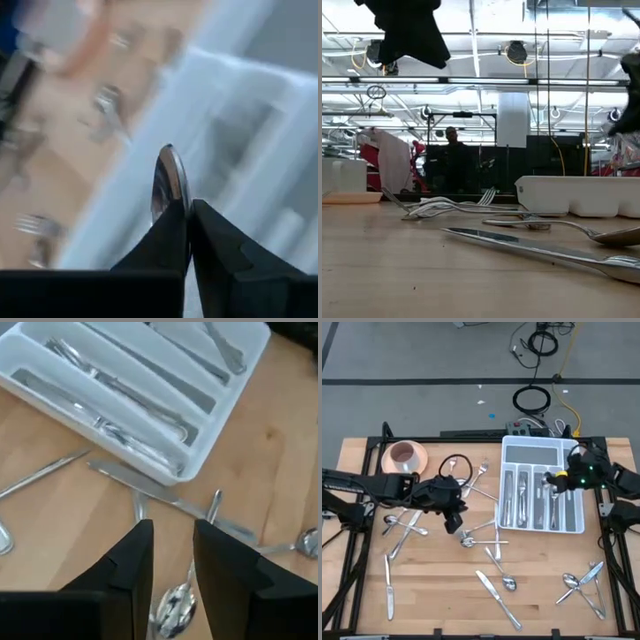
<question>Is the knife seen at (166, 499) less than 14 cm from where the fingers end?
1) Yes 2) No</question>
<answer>2</answer>
